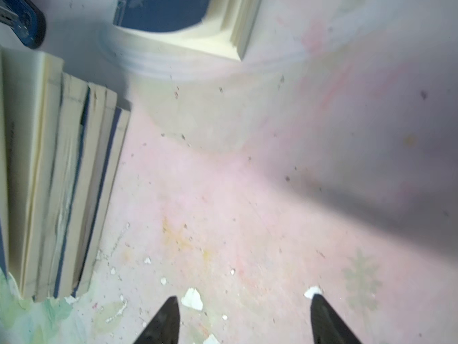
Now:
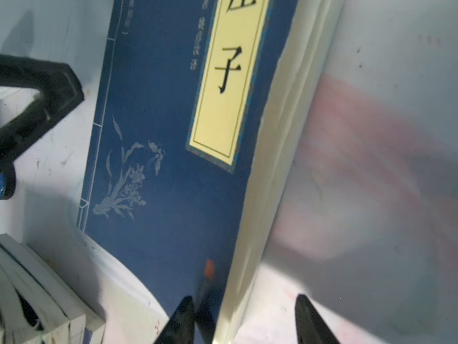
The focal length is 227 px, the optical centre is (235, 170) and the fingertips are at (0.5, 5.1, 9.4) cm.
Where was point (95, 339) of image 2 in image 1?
[122, 120]
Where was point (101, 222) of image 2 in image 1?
[136, 11]
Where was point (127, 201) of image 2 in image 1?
out of view
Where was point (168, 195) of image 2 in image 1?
out of view
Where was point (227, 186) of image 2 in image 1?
out of view
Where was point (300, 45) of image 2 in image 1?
out of view
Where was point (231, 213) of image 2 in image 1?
out of view
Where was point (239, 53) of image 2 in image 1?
out of view
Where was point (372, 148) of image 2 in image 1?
out of view
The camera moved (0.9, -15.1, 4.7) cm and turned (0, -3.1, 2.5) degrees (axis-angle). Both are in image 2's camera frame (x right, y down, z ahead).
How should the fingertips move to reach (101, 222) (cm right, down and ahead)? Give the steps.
Same point in image 1: (136, 11)
Lens distortion: small, but non-square pixels can throw off triangulation
Depth: about 14.7 cm
Right of the camera: about -8.7 cm
Down from the camera: about 3.1 cm
From the fingertips = (right, down, depth) - fingertips = (-8.7, 3.1, 14.7) - (0.5, 5.1, 9.4) = (-9.2, -2.0, 5.3) cm
If I closed now, would that point be between the fingertips? no
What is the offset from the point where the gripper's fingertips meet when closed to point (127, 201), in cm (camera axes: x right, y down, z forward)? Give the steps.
Same point in image 1: out of view, so can't triangulate
Depth: about 13.5 cm
Right of the camera = (x - centre x) * depth / focal length = (127 - 235) * 13.5 / 227 = -6.4 cm
Down from the camera = (y - centre y) * depth / focal length = (201 - 170) * 13.5 / 227 = 1.8 cm
From the fingertips = (right, down, depth) - fingertips = (-6.4, 1.8, 13.5) - (0.5, 5.1, 9.4) = (-6.9, -3.3, 4.1) cm
If I closed now, would that point be between the fingertips? no
